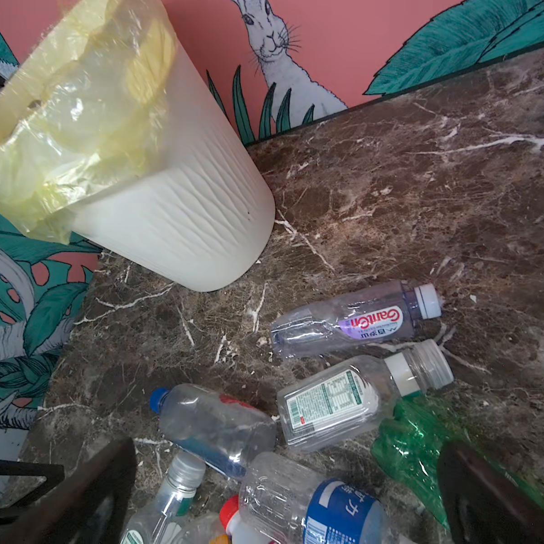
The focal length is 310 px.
With the gripper camera fixed, should the purple-labelled bottle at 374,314 be shifted right or left to centre it horizontally?
Left.
To sit in the horizontal centre of the image, should the cap at 428,299 move right or left?
Left.
